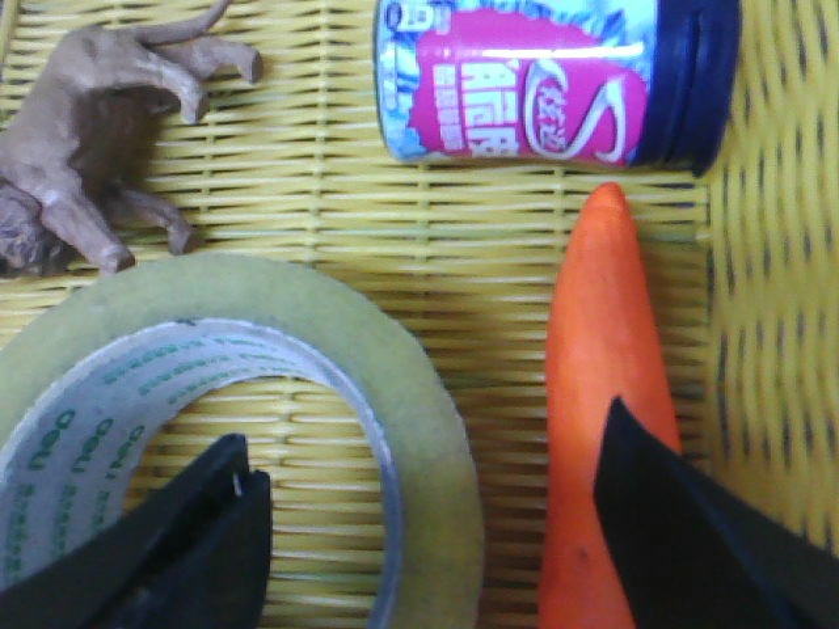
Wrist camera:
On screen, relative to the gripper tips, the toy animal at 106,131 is higher.
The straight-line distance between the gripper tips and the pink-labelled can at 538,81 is 3.5 in.
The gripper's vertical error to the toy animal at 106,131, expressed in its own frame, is 2.0 in up.
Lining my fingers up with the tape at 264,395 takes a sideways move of 1.8 in left.
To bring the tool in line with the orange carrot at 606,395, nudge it right.
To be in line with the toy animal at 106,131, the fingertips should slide 3.5 in left.
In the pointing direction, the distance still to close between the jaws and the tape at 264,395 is 2.4 in.
